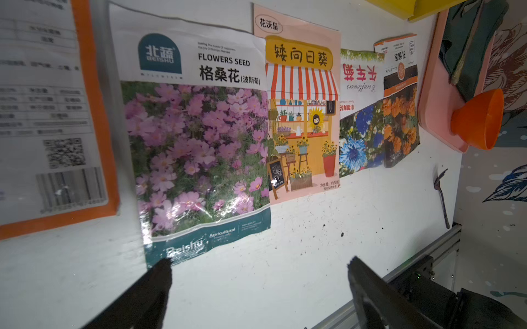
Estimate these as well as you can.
Question: Fingertips to the pink-flower bag @ <196, 148>: how far?
Answer: Roughly 9.4 centimeters

Question: Which way should I jog the tool to line it up with the sunflower-shop bag @ <302, 114>, left or right?
Answer: Right

Question: what is distance of the sunflower-shop bag @ <302, 114> to the camera
Answer: Roughly 19.8 centimeters

